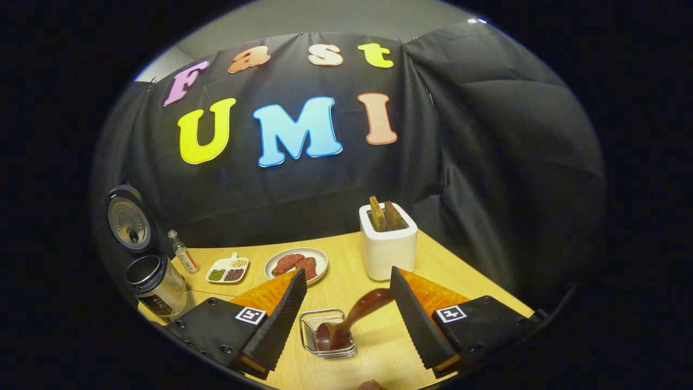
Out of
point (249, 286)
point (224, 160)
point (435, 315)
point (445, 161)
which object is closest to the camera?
point (435, 315)

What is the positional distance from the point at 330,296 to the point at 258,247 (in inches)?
16.71

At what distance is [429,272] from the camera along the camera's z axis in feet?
1.280

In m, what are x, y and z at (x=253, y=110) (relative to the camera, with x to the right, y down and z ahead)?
(-0.425, -0.439, 0.596)

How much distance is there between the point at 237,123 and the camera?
58.6cm

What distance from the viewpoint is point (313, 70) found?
622 millimetres

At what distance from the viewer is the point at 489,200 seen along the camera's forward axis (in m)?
0.613

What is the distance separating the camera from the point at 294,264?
0.492m

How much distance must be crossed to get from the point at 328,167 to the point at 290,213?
285 millimetres

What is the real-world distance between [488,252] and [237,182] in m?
1.232

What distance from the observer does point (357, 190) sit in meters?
0.808

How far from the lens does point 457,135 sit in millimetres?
696

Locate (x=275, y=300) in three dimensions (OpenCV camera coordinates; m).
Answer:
(-0.044, 0.070, 0.081)

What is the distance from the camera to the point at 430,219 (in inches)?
34.26

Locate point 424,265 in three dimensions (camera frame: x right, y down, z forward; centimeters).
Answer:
(21.1, 21.3, 42.2)

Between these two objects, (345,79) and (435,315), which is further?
(345,79)

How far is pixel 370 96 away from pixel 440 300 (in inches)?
35.52

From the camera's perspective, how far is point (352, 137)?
749mm

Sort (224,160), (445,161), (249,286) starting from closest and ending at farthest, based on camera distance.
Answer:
(249,286)
(224,160)
(445,161)

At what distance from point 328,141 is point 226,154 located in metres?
0.469

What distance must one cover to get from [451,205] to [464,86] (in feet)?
2.319

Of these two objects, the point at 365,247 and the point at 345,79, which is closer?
the point at 365,247

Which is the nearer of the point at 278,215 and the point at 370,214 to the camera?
the point at 370,214
